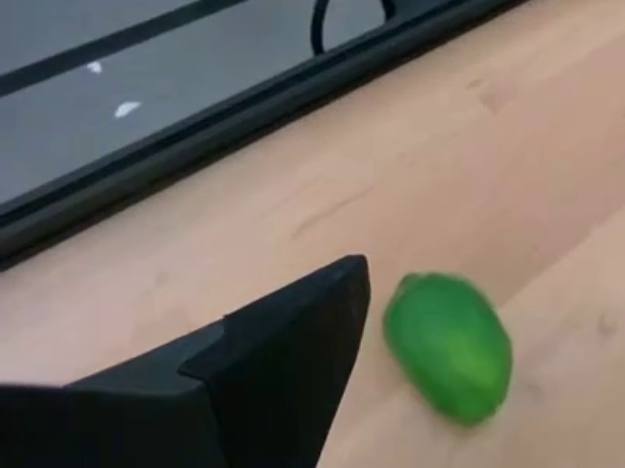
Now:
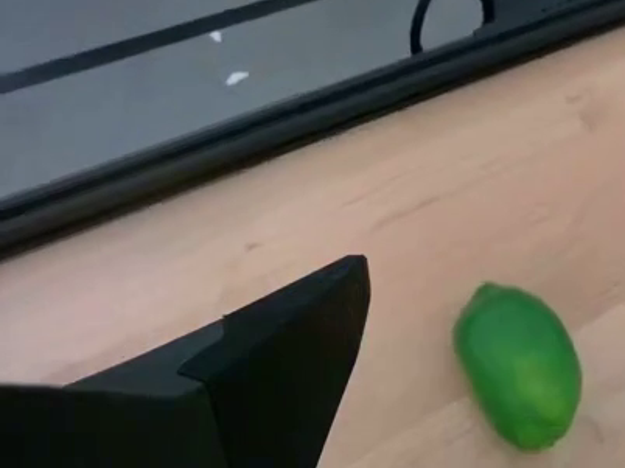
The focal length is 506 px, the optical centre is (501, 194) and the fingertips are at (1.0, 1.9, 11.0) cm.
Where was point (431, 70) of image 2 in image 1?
[339, 67]
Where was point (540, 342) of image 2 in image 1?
[465, 323]
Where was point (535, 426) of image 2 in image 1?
[473, 400]
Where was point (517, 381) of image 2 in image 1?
[451, 360]
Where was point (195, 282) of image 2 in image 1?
[106, 322]
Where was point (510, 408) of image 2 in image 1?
[447, 386]
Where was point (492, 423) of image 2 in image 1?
[433, 404]
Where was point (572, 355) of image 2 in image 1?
[499, 329]
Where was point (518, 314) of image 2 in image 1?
[442, 297]
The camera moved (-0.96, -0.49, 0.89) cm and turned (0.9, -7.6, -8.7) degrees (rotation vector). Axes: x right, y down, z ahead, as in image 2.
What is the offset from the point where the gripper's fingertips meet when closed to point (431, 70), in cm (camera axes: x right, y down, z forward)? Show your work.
Match in image 1: (339, 67)
Lens distortion: small
With the camera's turn undone = (339, 67) rotated by (-0.9, 7.6, 8.7) degrees = (430, 62)
Parallax in y = 62 - 70 = -8 px, too small to triangulate
Depth by eye ≈ 28.6 cm
Right of the camera = (x - centre x) · depth / focal length = (431 - 501) · 28.6 / 506 = -4.0 cm
Down from the camera = (y - centre y) · depth / focal length = (70 - 194) · 28.6 / 506 = -7.0 cm
From the fingertips = (right, down, depth) - fingertips = (-4.0, -7.0, 28.6) - (1.0, 1.9, 11.0) = (-5.0, -8.9, 17.6) cm
Is that point where the fingertips would close? no
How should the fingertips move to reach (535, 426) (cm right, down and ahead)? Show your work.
Match in image 1: (473, 400)
Lens distortion: small
With the camera's turn undone = (473, 400) rotated by (-0.9, 7.6, 8.7) degrees = (508, 407)
Parallax in x = 508 - 535 = -27 px
Pixels from centre = 508 - 501 = 7 px
Depth = (focal length · move right - pixels from centre · move ahead) / parallax = (506 · (-0.96) - 7 · 0.89) / (-27) = (-485.76 - 6.23) / (-27) = -491.99 / (-27) = 18.2 cm
Right of the camera = (x - centre x) · depth / focal length = (535 - 501) · 18.2 / 506 = 1.2 cm
Down from the camera = (y - centre y) · depth / focal length = (426 - 194) · 18.2 / 506 = 8.3 cm
From the fingertips = (right, down, depth) - fingertips = (1.2, 8.3, 18.2) - (1.0, 1.9, 11.0) = (0.2, 6.4, 7.2) cm
Is that point where the fingertips would close? no
